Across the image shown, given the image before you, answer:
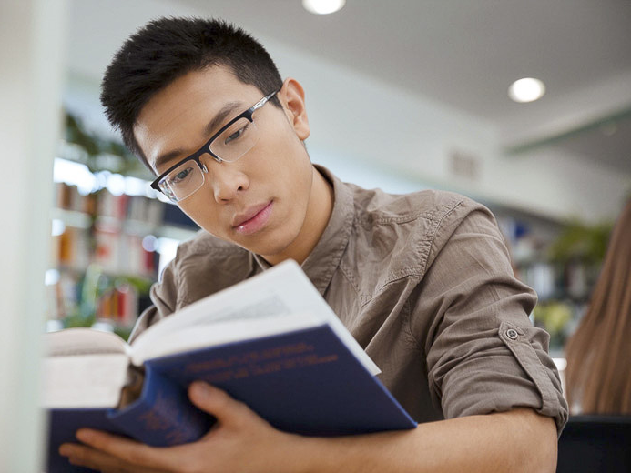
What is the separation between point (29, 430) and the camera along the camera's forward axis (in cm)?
37

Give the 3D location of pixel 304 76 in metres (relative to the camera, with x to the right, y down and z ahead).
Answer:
(-0.08, -1.12, 4.50)

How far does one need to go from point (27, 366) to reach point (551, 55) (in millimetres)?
4650

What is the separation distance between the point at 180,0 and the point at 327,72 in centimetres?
122

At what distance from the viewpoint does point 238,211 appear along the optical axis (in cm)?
100

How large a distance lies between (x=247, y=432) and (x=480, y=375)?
12.0 inches

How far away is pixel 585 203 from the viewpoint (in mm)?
6459

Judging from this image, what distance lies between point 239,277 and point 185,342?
0.79 m

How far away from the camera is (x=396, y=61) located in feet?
14.9

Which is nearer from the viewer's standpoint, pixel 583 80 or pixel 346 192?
pixel 346 192

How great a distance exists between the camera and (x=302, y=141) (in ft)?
3.94

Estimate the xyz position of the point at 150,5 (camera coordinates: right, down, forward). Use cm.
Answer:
(-100, -141, 387)

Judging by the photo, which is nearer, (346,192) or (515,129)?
(346,192)

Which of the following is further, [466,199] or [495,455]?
[466,199]

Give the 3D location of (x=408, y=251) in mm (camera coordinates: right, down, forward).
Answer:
(133, 22, 922)

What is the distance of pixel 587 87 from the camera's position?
5.01 meters

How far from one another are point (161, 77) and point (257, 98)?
6.3 inches

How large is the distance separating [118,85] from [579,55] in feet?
13.6

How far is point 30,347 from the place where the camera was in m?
0.37

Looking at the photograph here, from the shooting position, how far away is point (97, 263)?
3862mm

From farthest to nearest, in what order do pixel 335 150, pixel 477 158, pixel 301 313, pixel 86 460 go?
pixel 477 158 > pixel 335 150 > pixel 86 460 > pixel 301 313

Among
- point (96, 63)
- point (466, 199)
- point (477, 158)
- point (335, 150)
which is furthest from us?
point (477, 158)

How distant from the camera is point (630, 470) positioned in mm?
1110
